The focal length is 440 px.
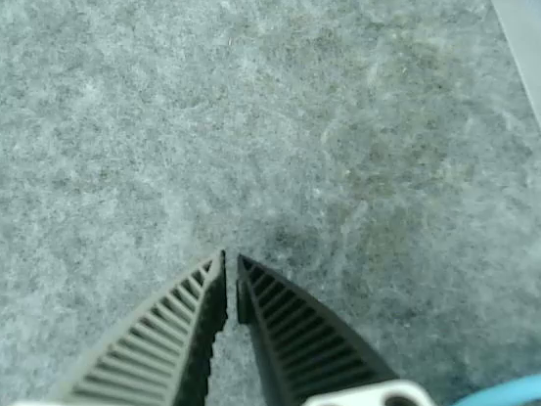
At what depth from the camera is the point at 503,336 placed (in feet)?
0.501

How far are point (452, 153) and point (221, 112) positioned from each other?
0.297 ft

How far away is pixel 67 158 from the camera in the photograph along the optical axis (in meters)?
0.177

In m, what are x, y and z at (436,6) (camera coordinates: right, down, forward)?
(0.067, -0.080, 0.181)

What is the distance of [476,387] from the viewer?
0.150m

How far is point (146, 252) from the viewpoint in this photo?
0.167 meters

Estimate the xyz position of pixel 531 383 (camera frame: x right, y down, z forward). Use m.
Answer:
(0.085, 0.059, 0.143)

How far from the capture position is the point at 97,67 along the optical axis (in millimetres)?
185

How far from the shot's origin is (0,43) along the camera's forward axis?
18.6cm

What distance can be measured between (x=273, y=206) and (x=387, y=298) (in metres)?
0.054

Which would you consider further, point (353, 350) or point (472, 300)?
point (472, 300)

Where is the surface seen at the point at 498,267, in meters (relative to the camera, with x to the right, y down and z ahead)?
(0.082, 0.023, 0.158)

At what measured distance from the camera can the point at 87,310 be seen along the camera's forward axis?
0.164m

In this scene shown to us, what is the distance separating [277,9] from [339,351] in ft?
0.478

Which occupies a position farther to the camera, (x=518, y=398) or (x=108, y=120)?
(x=108, y=120)

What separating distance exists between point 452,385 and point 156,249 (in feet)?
0.379

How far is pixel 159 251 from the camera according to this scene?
0.548 feet

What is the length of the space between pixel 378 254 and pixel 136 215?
0.304ft

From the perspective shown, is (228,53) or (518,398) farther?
(228,53)

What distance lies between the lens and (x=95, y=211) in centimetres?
17.2

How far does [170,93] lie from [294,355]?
126 mm

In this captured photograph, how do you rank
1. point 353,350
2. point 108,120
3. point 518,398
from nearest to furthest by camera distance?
1. point 353,350
2. point 518,398
3. point 108,120

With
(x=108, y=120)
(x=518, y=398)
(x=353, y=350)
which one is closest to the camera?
(x=353, y=350)
